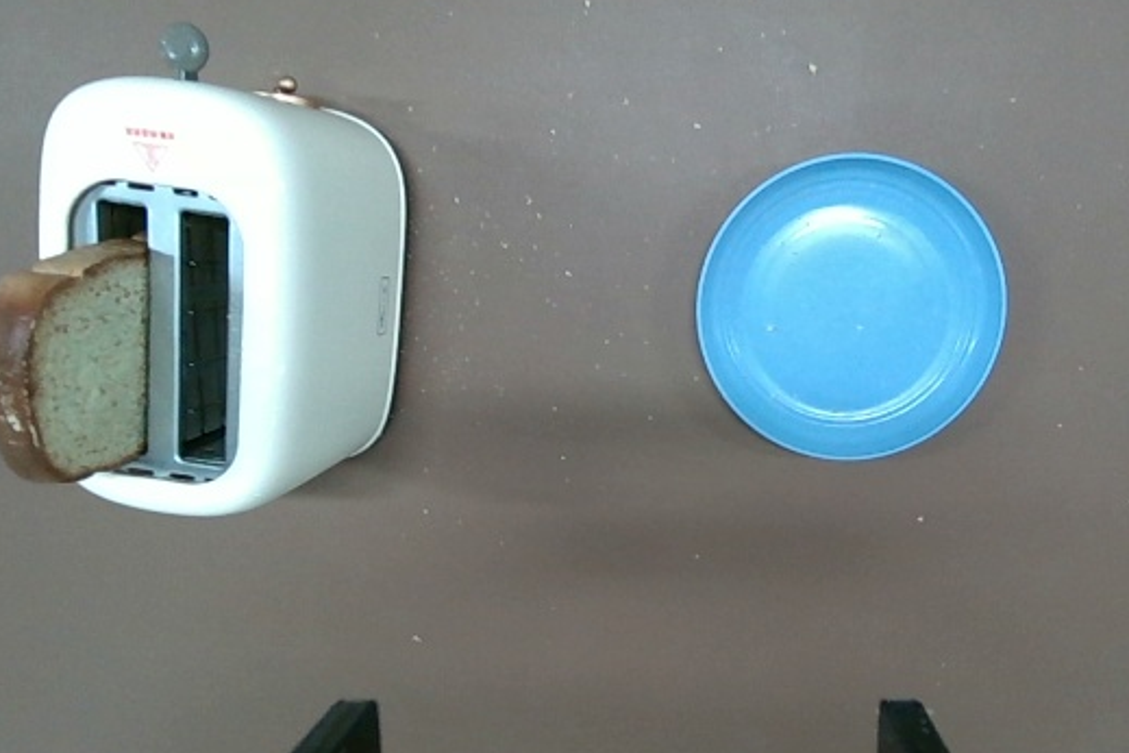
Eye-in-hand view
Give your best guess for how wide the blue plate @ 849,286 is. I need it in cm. 19.9 cm
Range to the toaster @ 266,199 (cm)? 40.8 cm
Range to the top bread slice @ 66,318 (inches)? 14.5 in
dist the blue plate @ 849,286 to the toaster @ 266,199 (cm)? 34.7 cm
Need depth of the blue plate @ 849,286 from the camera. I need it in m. 0.556 m
